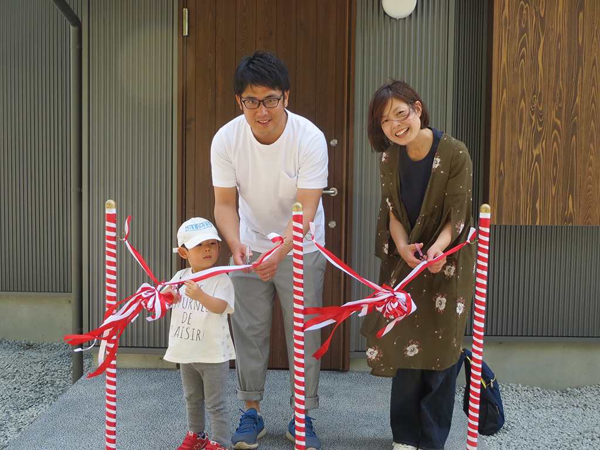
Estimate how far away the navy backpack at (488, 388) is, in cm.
205.1
